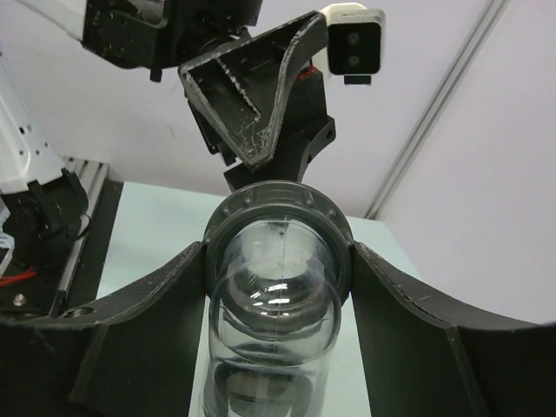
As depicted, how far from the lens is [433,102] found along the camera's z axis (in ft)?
2.804

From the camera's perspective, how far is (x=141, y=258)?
0.588 meters

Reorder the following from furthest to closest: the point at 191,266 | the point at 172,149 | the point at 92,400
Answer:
the point at 172,149 > the point at 191,266 > the point at 92,400

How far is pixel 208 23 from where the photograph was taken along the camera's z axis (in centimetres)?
28.1

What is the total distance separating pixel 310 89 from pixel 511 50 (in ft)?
2.188

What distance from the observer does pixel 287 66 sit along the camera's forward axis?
0.679 feet

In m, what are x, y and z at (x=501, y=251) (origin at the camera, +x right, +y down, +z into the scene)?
(0.421, 0.078, 0.644)

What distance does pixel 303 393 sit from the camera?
0.425ft

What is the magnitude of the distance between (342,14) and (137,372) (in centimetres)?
27.1

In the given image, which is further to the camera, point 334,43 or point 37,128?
point 37,128

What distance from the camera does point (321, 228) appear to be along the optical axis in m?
0.133

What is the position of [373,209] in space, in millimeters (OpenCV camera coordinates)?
(274, -2, 1021)

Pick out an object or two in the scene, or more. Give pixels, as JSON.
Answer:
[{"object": "clear-grey ribbed cylinder", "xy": [274, 287]}]

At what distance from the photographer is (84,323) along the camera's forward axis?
6.4 centimetres

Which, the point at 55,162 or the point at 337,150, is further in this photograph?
the point at 337,150

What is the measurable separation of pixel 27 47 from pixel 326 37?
2.110 feet

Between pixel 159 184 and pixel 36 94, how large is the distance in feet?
0.982

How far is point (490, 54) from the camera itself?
0.741 m
